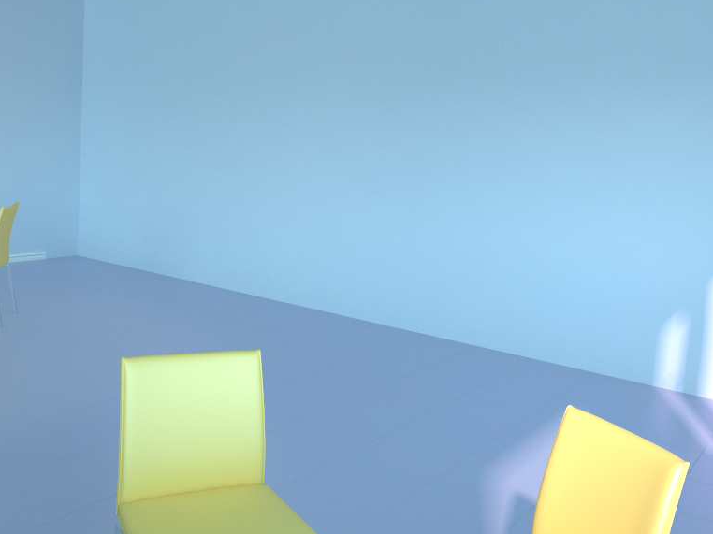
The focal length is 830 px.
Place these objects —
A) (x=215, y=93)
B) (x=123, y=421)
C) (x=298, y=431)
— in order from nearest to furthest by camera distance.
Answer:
(x=123, y=421)
(x=298, y=431)
(x=215, y=93)

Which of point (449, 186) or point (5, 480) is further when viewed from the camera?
point (449, 186)

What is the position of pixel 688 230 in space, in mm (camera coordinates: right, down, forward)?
(1814, -199, 4445)

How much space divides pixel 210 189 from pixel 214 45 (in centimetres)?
110

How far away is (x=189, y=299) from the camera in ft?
19.8

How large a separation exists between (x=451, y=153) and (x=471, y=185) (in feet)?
0.83

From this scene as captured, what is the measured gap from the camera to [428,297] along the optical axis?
213 inches

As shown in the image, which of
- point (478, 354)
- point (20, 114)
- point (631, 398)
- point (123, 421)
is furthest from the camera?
point (20, 114)

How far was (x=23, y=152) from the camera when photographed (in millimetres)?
6992

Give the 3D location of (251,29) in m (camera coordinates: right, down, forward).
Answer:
(-0.78, -1.77, 6.18)

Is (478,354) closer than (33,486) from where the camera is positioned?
No

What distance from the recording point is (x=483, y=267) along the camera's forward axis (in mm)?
5146

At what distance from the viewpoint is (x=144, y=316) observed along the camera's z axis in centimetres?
544

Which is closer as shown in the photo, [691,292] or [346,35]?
[691,292]

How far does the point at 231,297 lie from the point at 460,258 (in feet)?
6.14

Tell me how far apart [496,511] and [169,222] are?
180 inches

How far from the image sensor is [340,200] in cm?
577

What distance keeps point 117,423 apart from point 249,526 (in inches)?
71.1

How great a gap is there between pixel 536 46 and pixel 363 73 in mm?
1241

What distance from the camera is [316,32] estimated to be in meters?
5.85

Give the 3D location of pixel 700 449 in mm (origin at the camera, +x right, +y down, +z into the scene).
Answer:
(1522, 809, 3623)

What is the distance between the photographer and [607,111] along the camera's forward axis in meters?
4.71

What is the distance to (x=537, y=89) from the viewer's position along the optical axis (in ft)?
16.2
